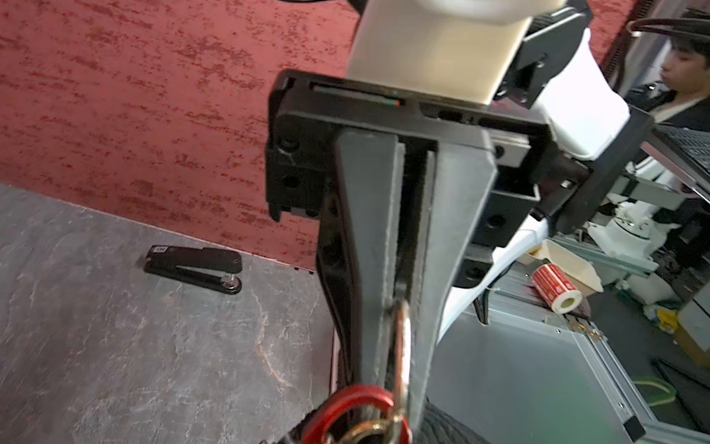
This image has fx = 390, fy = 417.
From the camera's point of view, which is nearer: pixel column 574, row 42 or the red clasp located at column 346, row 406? red clasp located at column 346, row 406
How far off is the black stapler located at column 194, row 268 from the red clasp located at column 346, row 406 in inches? 22.6
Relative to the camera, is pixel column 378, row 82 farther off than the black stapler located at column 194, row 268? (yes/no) No
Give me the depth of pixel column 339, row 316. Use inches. 5.5
